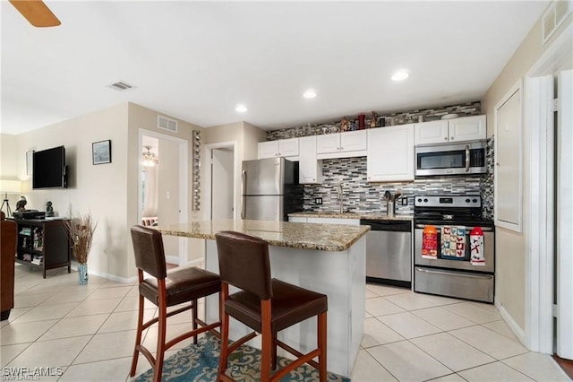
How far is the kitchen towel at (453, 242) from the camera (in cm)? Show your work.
Edge pixels: (453, 225), (453, 259)
Physical size ≈ 37.3 cm
Apparent size = 259 - 225 = 34 px
Focal length ≈ 250 px
Distance = focal length · physical size / apparent size = 250 · 37.3 / 34 = 274.3 cm
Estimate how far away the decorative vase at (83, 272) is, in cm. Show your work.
Edge pixels: (82, 263), (83, 285)
Physical size ≈ 28.4 cm
Apparent size = √((83 - 82)² + (285 - 263)²) = 22 px
Distance = focal length · physical size / apparent size = 250 · 28.4 / 22 = 322.7 cm
